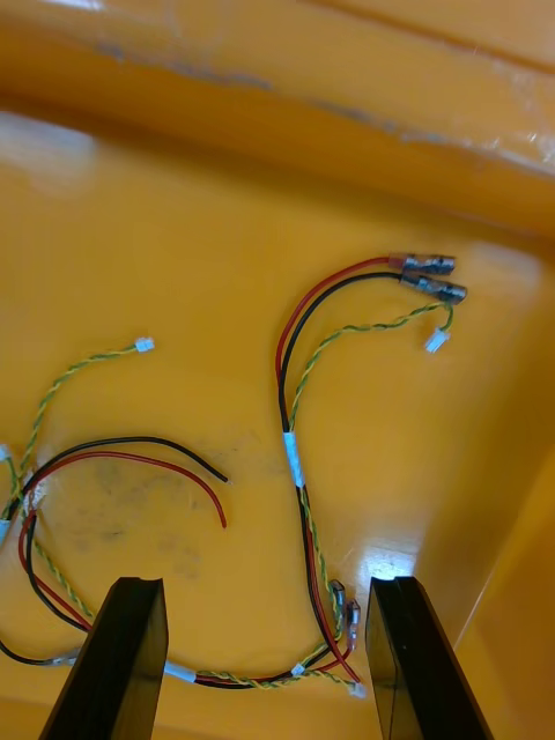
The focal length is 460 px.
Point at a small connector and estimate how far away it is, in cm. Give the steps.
Pixel: (444, 291)
Edges: (402, 278), (465, 297)
Apparent size = √((465 - 402)² + (297 - 278)²) = 66 px
Real size ≈ 2.3 cm
Depth = focal length × real size / apparent size = 460 × 2.3 / 66 = 16.0 cm
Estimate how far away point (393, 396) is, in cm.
17.1
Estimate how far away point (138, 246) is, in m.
0.156
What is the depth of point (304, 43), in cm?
8.3
